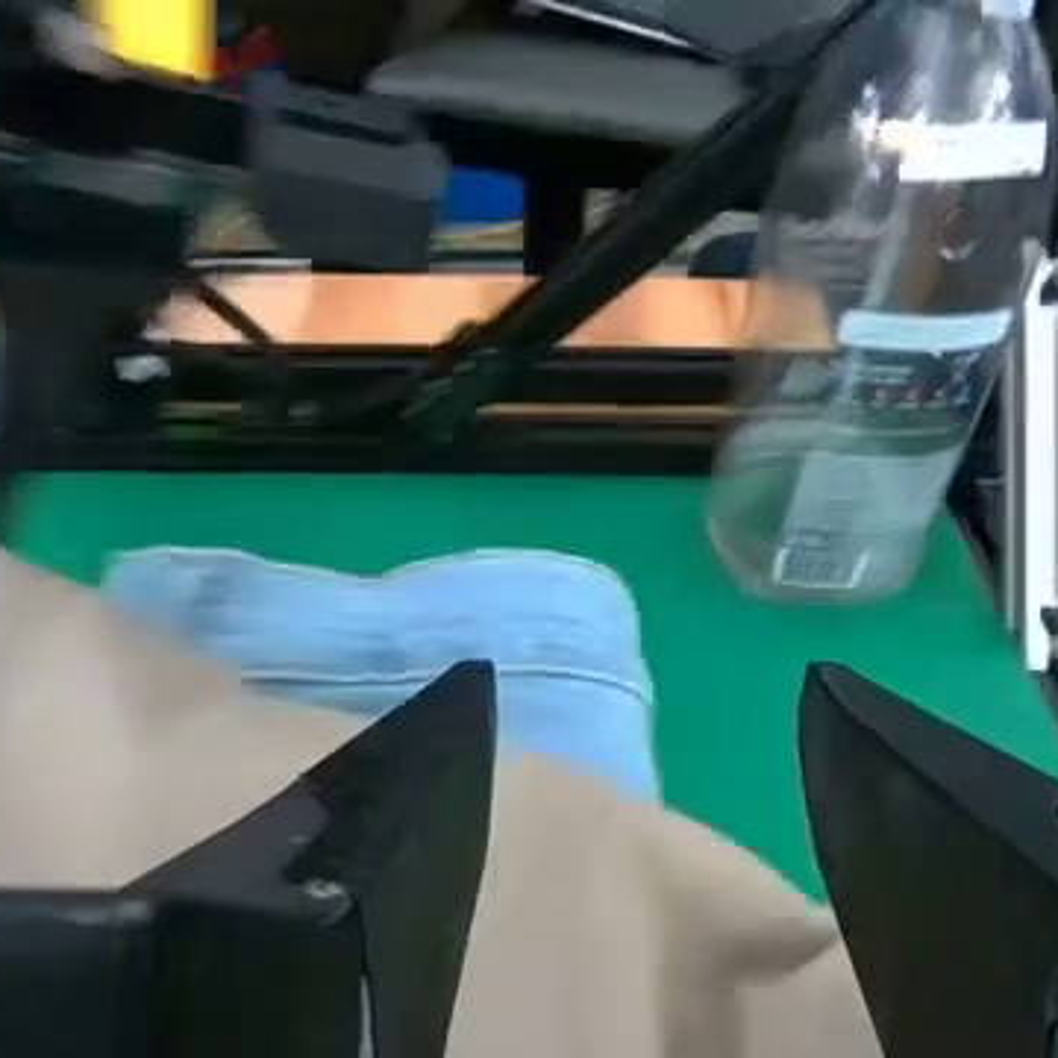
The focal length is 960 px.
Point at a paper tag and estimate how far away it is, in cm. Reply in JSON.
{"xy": [988, 148], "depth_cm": 24.4}
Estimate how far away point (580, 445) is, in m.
0.403
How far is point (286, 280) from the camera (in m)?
0.499
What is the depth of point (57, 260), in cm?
15.4
